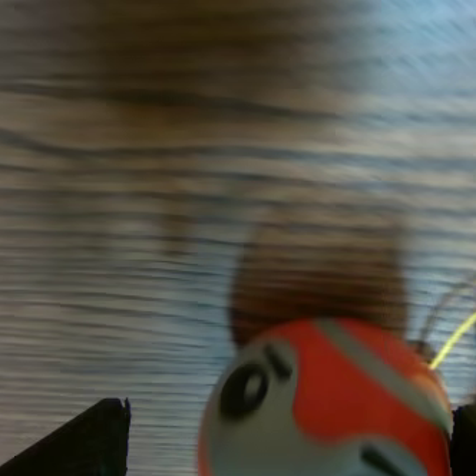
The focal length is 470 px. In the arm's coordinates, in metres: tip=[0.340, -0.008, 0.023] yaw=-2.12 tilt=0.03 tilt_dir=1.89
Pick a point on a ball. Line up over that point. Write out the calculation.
Ball: pixel (326, 420)
Where the gripper would land: (288, 421)
Gap right in the picture ≈ 0.006 m
Gap up in the picture ≈ 0.009 m
Picture right, in the arm's axes = (cos(yaw), sin(yaw)) = (cos(-2.12), sin(-2.12)) = (-0.522, -0.853)
Picture up, in the arm's axes = (-sin(yaw), cos(yaw)) = (0.853, -0.522)
Move = gap right × picture right + gap up × picture up = 0.006 × (-0.522, -0.853) + 0.009 × (0.853, -0.522) = (0.005, -0.010) m
New position = tip + move = (0.340, -0.008) + (0.005, -0.010) = (0.345, -0.018) m
Distance to move = √(0.005² + (-0.010)²) = 0.011 m
Lined up before moving (within 0.02 m)? 0.011 < 0.02, so yes
